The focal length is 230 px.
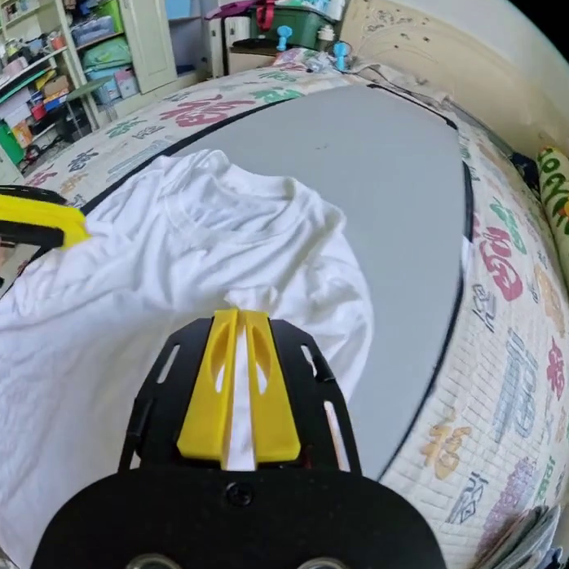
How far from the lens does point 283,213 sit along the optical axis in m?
0.365

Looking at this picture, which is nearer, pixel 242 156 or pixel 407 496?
pixel 407 496

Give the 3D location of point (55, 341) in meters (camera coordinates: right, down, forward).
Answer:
(-0.339, 0.073, 0.222)

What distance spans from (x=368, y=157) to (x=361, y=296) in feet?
1.408

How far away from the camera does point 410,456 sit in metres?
0.239

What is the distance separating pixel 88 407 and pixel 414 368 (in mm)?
448

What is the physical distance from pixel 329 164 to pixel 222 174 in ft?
0.785

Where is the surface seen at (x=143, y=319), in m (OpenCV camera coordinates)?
(-0.185, 0.042, 0.261)

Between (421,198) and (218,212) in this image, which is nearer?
(218,212)

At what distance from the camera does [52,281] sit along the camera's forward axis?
0.265m

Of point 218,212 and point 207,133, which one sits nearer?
point 218,212

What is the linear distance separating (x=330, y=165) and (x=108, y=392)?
0.586 metres

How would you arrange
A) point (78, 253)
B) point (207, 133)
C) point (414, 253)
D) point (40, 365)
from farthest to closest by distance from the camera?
point (207, 133)
point (414, 253)
point (78, 253)
point (40, 365)

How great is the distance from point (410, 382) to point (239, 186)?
1.380 ft

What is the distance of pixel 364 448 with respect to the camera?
229 millimetres

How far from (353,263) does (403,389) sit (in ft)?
0.630

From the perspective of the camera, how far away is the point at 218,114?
2.098 feet

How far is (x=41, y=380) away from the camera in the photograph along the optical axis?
188 millimetres

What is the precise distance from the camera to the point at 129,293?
275 millimetres

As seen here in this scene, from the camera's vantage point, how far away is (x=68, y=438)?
0.162m

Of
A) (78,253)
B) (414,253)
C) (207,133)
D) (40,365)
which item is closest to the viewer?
(40,365)

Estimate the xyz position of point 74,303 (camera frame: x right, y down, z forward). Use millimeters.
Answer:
(-320, 18, 256)

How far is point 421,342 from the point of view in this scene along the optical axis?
0.310 metres
